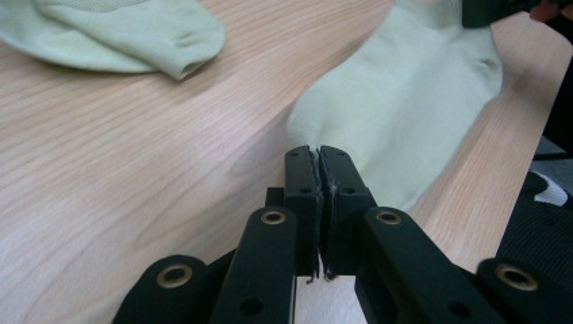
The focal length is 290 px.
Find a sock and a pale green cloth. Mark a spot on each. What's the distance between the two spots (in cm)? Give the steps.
Sock: at (391, 108), depth ≈ 15.5 cm
Pale green cloth: at (106, 35), depth ≈ 15.5 cm
Gap across the image ≈ 15.6 cm
Depth gap = 15.5 - 15.5 = 0.0 cm
Total distance = √(gap across the image² + depth gap²) = √(15.6² + 0.0²) = 15.6 cm
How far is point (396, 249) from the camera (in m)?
0.061
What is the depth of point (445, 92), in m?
0.162
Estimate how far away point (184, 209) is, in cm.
12.7
